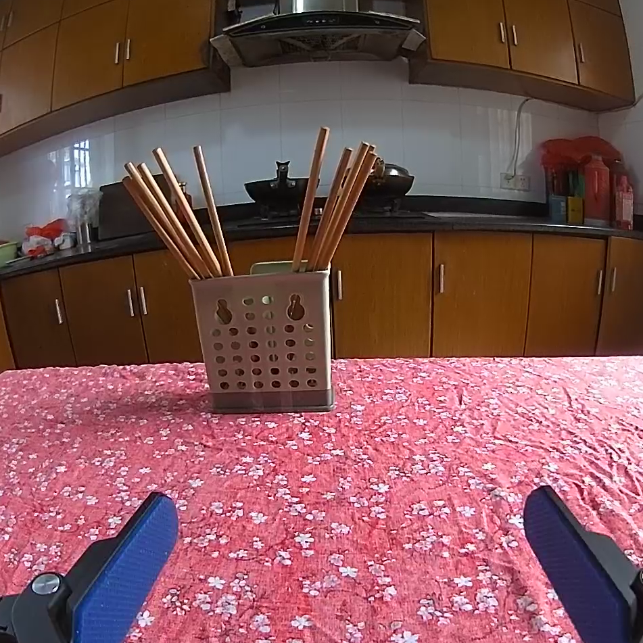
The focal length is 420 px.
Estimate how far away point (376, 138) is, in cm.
182.0
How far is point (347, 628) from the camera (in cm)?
19.5
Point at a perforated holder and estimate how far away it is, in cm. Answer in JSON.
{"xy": [264, 326], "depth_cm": 39.1}
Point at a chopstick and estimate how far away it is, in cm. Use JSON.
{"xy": [226, 271], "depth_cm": 36.5}
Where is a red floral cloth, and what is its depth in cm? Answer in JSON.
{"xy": [353, 631], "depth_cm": 19.3}
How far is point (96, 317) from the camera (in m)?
1.487
